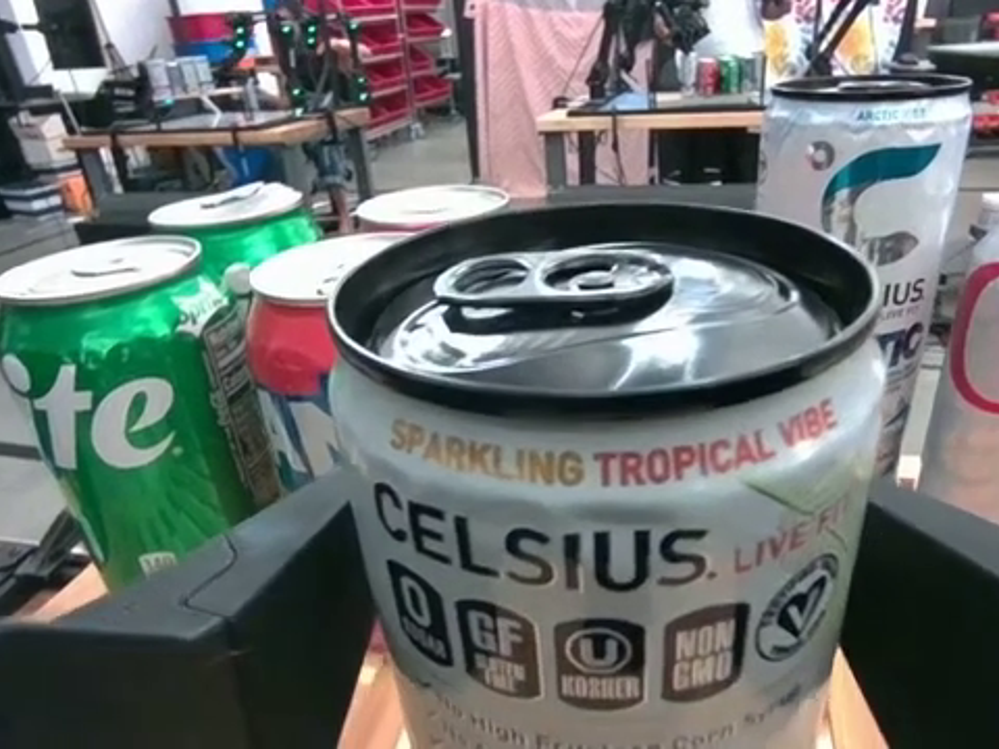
For the fingertips to be even with the green Sprite can @ (117, 329), the arm must advance 3 in.
Moving straight along its axis, the tool tip reaches the level of the lid @ (84, 273) after 4 in.
The green Sprite can @ (117, 329) lies to the gripper's left.
Compared with the fingertips, the lid @ (84, 273) sits off to the side by 6 in to the left.
